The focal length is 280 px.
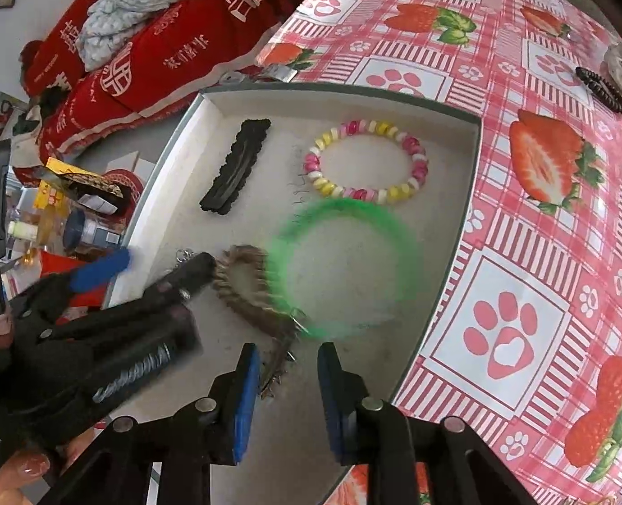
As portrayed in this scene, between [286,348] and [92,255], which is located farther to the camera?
[92,255]

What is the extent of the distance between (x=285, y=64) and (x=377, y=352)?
253 mm

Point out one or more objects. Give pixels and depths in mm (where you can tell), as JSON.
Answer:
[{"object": "shallow white tray", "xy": [470, 165]}, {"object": "green bangle", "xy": [344, 268]}, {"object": "dark bead bracelet", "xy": [601, 88]}, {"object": "brown woven bracelet", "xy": [244, 286]}, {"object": "black hair clip", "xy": [235, 171], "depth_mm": 187}, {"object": "tablecloth", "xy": [542, 246]}]

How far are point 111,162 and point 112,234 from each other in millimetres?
804

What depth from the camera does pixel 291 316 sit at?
147 mm

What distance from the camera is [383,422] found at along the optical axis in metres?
0.063

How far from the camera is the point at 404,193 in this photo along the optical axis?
0.145 metres

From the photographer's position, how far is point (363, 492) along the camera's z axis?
11.8cm

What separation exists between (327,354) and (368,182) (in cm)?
10.2

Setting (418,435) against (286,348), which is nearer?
(418,435)

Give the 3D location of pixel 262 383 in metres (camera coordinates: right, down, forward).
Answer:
(-0.028, 0.077, 0.148)

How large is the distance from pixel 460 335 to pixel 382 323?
0.044 metres

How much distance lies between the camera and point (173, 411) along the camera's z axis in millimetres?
168

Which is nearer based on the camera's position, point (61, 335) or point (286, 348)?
point (61, 335)

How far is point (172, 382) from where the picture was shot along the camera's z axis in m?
0.174

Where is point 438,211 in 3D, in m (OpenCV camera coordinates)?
(0.070, -0.023, 0.139)

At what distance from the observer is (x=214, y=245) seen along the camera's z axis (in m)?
0.186

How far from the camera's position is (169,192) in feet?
0.675
